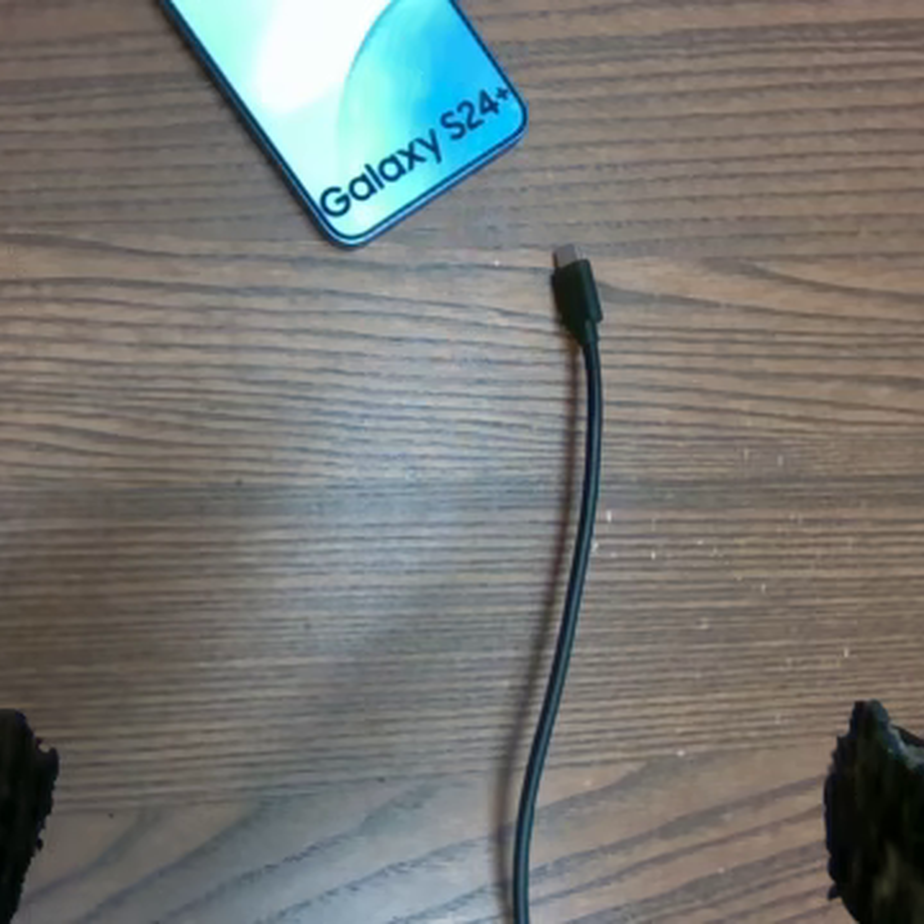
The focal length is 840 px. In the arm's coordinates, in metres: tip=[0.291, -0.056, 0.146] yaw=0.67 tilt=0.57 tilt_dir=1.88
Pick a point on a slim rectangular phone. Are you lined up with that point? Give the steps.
Slim rectangular phone: pixel (363, 80)
Where the gripper would land: (328, 611)
Error right in the image: about 0.007 m
Error up in the image: about 0.158 m
Image right, in the arm's axes = (cos(yaw), sin(yaw)) = (cos(0.67), sin(0.67)) = (0.784, 0.621)
Image up, in the arm's axes = (-sin(yaw), cos(yaw)) = (-0.621, 0.784)
Move = error right * image right + error up * image up = 0.007 * (0.784, 0.621) + 0.158 * (-0.621, 0.784) = (-0.093, 0.128) m
Goal = tip + move = (0.291, -0.056) + (-0.093, 0.128) = (0.198, 0.072) m
Length of the move = sqrt((-0.093)^2 + 0.128^2) = 0.158 m
Lined up (within 0.02 m)? 0.158 >= 0.02, so no
